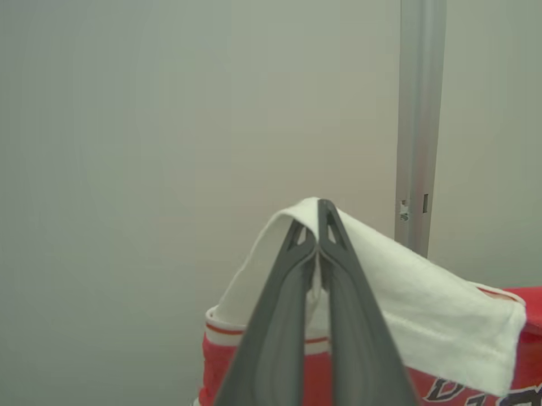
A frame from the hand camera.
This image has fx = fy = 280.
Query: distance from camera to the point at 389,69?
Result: 0.338 m
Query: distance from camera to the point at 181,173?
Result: 0.339 m
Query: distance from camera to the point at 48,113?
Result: 0.297 m
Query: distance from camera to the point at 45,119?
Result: 0.299 m
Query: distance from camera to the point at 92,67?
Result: 0.291 m
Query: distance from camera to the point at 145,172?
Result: 0.332 m
